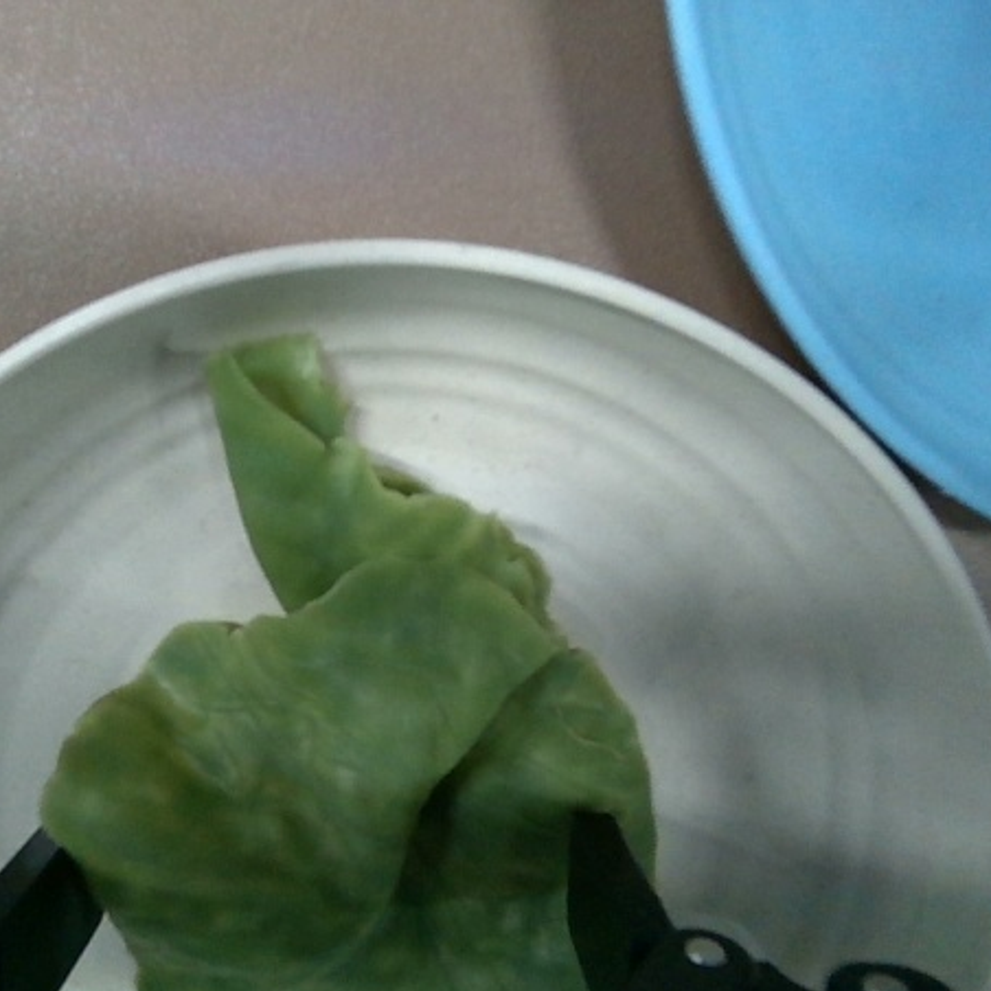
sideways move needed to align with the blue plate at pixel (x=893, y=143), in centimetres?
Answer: Right by 8.3 centimetres
